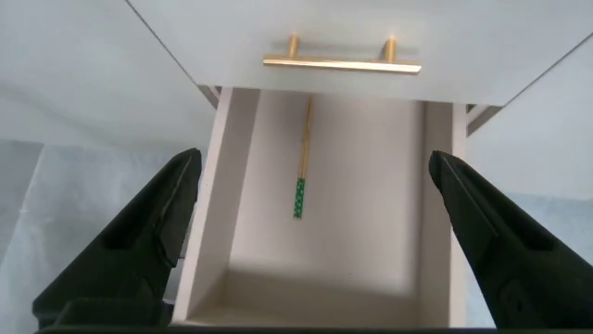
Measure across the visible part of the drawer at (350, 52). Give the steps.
Actual size ≈ 39.1 cm
Edges: (171, 52), (567, 52)
Apparent size = 567 − 171 = 396 px
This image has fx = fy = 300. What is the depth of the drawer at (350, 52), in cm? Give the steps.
Depth = focal length × actual size ÷ apparent size = 300 × 39.1 ÷ 396 = 29.6 cm
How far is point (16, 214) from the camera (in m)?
0.995
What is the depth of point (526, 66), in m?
0.294
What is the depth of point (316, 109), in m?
0.565
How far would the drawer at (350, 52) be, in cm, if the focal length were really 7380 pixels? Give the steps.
Depth = focal length × actual size ÷ apparent size = 7380 × 39.1 ÷ 396 = 728.7 cm
